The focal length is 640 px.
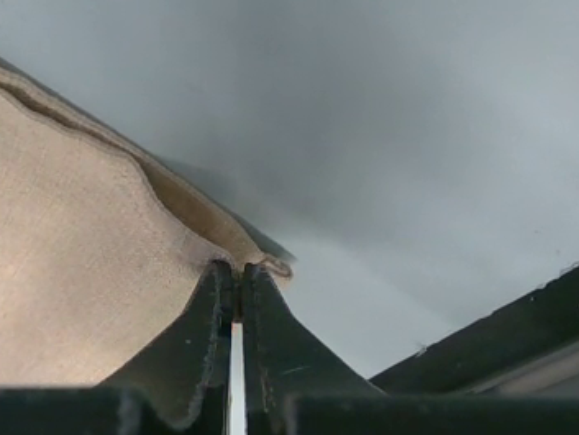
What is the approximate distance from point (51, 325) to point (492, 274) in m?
0.13

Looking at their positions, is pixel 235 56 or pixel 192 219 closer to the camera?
pixel 235 56

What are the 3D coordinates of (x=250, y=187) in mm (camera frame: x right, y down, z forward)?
(-10, -8, 163)

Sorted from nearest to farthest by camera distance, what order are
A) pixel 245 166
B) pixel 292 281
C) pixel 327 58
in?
1. pixel 327 58
2. pixel 245 166
3. pixel 292 281

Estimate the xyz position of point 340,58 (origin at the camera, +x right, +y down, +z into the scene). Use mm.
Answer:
(10, -34, 134)

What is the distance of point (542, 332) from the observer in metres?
0.18

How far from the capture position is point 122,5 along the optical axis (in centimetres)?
13.4

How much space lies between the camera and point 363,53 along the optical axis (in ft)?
0.43

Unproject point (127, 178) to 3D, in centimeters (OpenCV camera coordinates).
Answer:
(-4.0, -1.0, 15.5)

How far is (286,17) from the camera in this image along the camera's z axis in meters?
0.13

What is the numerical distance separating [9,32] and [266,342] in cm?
10.0

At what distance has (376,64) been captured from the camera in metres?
0.13

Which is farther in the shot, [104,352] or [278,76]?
[104,352]

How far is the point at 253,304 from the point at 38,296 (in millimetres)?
101

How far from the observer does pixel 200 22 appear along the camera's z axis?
0.439 ft

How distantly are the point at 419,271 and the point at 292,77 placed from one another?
65 mm

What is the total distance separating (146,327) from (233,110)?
76 mm

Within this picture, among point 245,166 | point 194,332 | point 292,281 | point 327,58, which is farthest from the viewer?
point 292,281

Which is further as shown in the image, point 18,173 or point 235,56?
point 18,173

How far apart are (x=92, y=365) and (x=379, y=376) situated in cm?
9.4

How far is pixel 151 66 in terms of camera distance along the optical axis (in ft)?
0.47

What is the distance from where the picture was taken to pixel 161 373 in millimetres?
83

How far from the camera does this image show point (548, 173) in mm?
143
